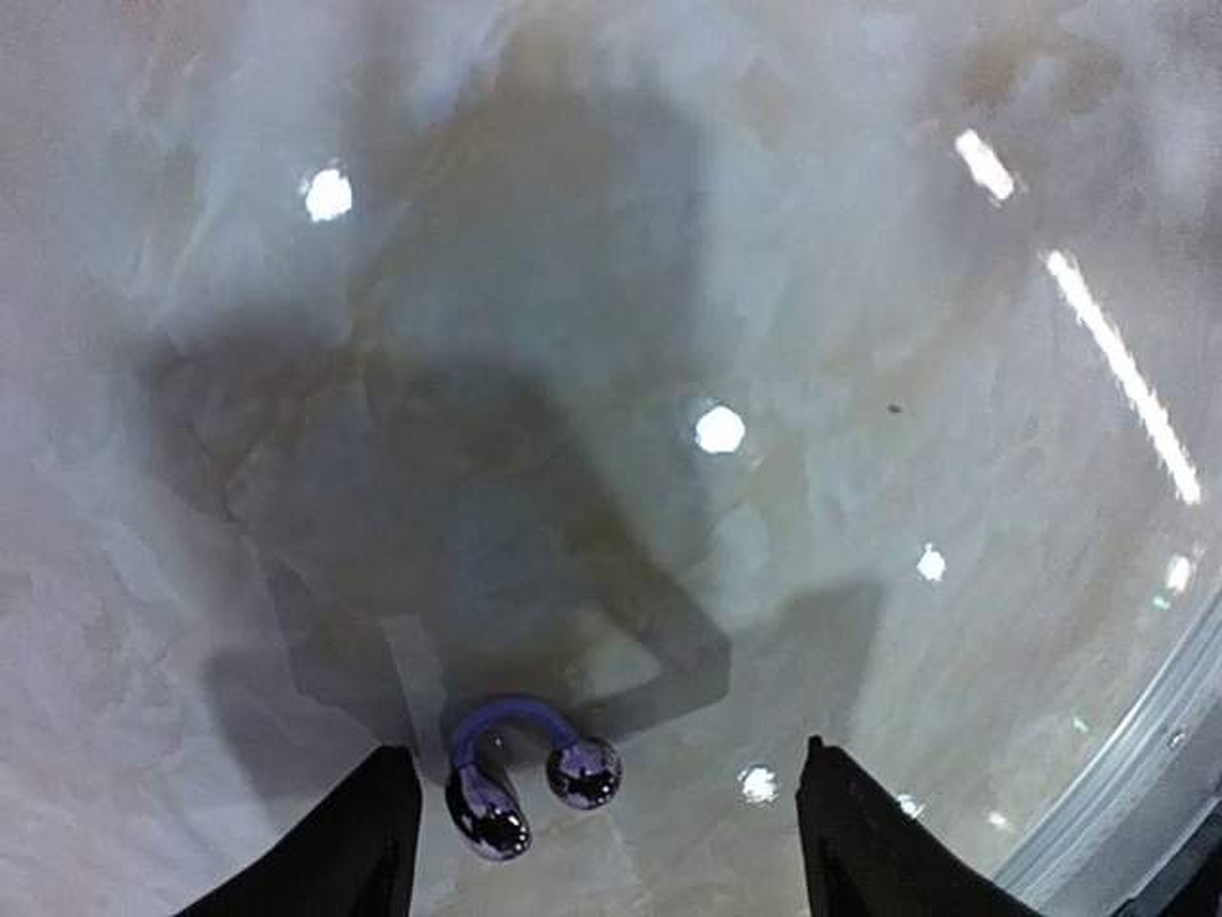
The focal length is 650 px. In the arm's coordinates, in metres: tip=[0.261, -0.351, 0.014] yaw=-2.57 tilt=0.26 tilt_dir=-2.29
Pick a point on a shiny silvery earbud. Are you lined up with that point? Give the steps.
Shiny silvery earbud: at (583, 765)
Spot straight below the gripper: (598, 758)
Error right in the image ≈ -0.003 m
Error up in the image ≈ -0.001 m
Image right, in the arm's axes = (cos(yaw), sin(yaw)) = (cos(-2.57), sin(-2.57)) = (-0.841, -0.541)
Image up, in the arm's axes = (-sin(yaw), cos(yaw)) = (0.541, -0.841)
Move = error right × image right + error up × image up = -0.003 × (-0.841, -0.541) + (-0.001) × (0.541, -0.841) = (0.002, 0.002) m
Target = tip + move = (0.261, -0.351) + (0.002, 0.002) = (0.263, -0.349) m
Distance to move = √(0.002² + 0.002²) = 0.003 m
Lined up (within 0.02 m)? 0.003 < 0.02, so yes
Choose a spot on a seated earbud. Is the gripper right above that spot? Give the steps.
Seated earbud: at (482, 803)
Spot straight below the gripper: (598, 758)
Error right in the image ≈ -0.020 m
Error up in the image ≈ -0.001 m
Image right, in the arm's axes = (cos(yaw), sin(yaw)) = (cos(-2.57), sin(-2.57)) = (-0.841, -0.541)
Image up, in the arm's axes = (-sin(yaw), cos(yaw)) = (0.541, -0.841)
Move = error right × image right + error up × image up = -0.020 × (-0.841, -0.541) + (-0.001) × (0.541, -0.841) = (0.016, 0.012) m
Target = tip + move = (0.261, -0.351) + (0.016, 0.012) = (0.277, -0.339) m
Distance to move = √(0.016² + 0.012²) = 0.02000 m
Lined up (within 0.02 m)? 0.02000 ≥ 0.02, so no
